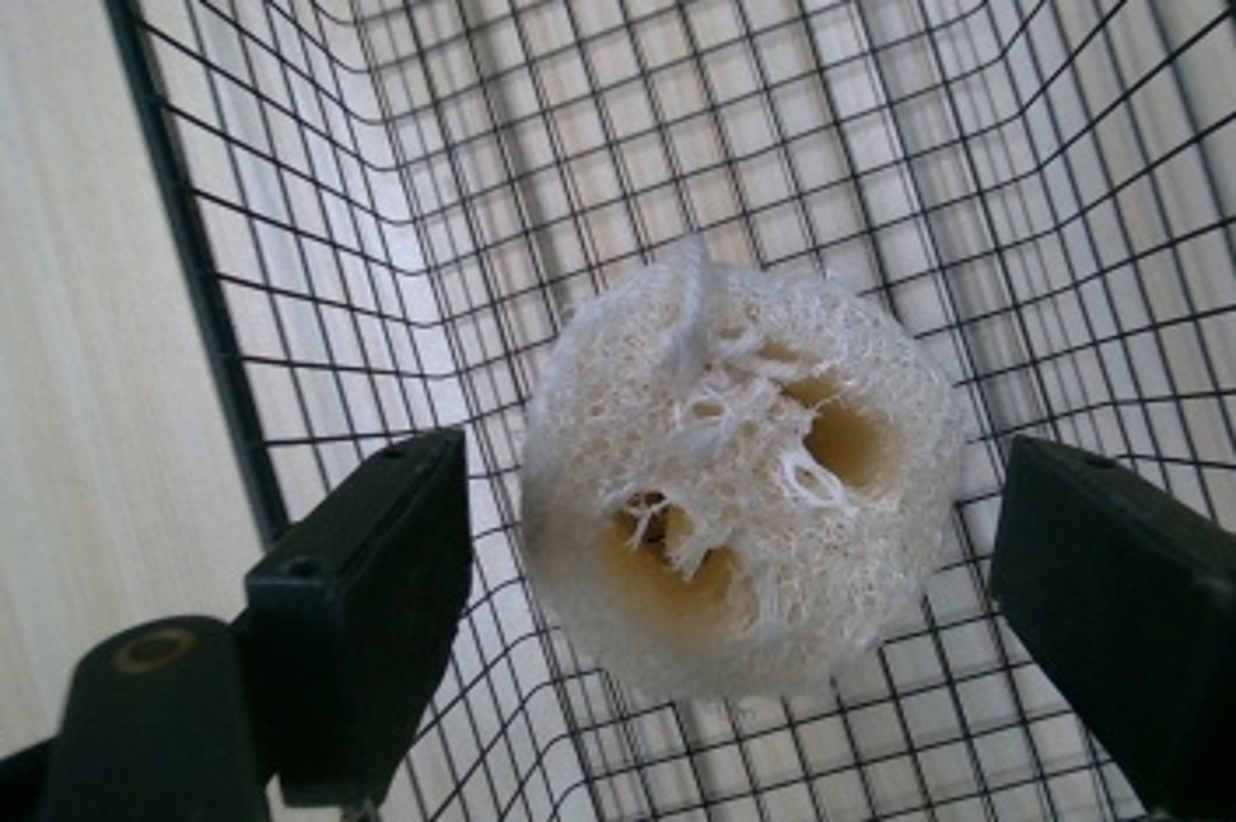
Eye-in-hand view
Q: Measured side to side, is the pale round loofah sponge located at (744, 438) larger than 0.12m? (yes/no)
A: no
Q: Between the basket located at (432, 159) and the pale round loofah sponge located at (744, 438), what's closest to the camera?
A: the pale round loofah sponge
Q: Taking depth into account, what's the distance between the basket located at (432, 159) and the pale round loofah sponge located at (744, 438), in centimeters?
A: ~12.9cm
